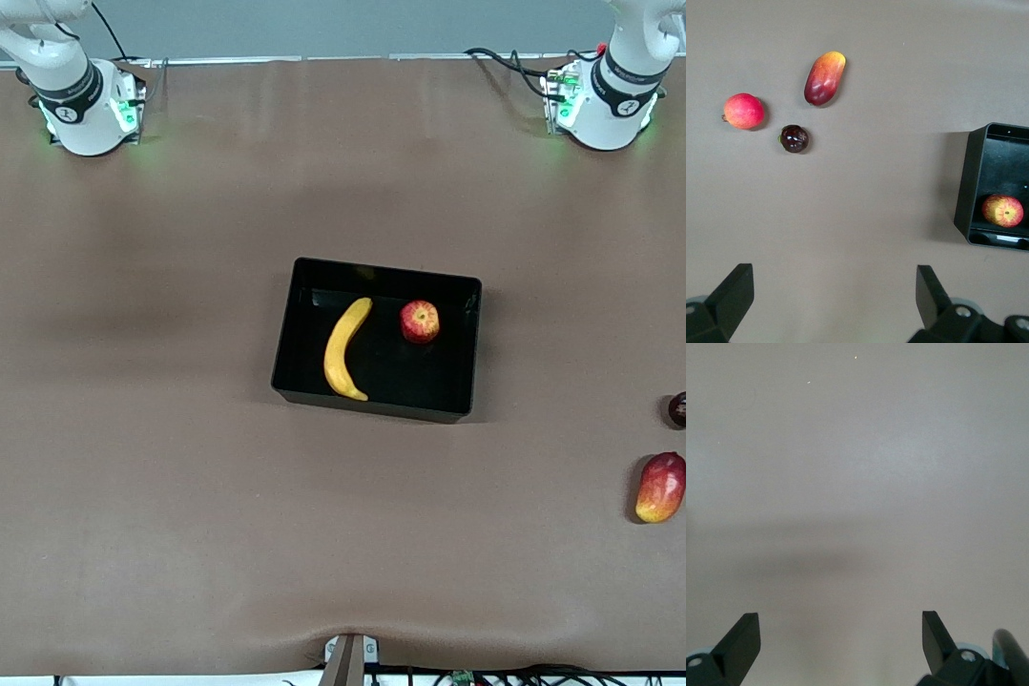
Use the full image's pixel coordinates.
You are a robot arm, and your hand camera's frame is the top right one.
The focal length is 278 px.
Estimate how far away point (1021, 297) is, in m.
0.66
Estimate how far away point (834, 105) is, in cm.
62.3
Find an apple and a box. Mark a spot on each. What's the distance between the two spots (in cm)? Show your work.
Apple: pixel (1001, 212), depth ≈ 57.0 cm
Box: pixel (966, 193), depth ≈ 57.7 cm
Offset in the image plane ≈ 7.9 cm
Depth offset = 57.7 - 57.0 = 0.7 cm
Total distance = √(offset in the image plane² + depth offset²) = √(7.9² + 0.7²) = 7.9 cm
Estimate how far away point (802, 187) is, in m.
0.64
